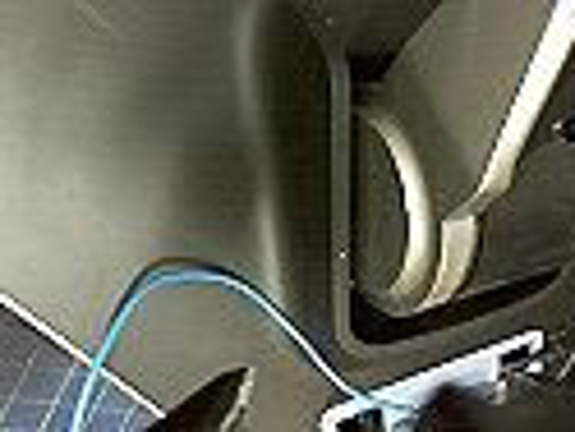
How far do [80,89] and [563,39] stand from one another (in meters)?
0.200

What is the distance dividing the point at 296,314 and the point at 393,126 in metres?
0.135

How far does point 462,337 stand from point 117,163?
289 millimetres

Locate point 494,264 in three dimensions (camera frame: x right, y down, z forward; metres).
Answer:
(0.099, 0.023, 0.192)

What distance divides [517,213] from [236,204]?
5.72 inches

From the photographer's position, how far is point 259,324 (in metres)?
0.258

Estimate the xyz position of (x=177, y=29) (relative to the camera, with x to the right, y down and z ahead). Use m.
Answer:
(-0.055, -0.093, 0.211)

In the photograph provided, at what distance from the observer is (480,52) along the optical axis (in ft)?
0.478

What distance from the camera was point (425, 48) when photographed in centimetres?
16.8

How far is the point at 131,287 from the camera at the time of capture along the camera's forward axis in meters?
0.227

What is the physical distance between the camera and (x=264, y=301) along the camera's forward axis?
244 mm

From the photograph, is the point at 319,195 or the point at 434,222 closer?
the point at 434,222

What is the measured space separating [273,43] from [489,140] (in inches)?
4.90

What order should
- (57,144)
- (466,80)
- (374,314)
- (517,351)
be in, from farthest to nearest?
(517,351) > (374,314) > (57,144) > (466,80)

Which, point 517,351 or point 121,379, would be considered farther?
point 517,351

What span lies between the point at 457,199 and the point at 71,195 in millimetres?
181

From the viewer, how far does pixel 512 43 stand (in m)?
0.135

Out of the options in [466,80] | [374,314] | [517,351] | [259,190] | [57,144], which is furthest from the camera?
[517,351]

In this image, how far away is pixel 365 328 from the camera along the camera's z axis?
27.5 centimetres

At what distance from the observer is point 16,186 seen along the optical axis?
19.9cm

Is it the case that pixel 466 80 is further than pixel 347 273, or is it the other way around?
pixel 347 273

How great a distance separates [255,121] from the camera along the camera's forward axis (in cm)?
23.0

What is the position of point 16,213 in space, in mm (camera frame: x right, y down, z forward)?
(-129, -1, 201)
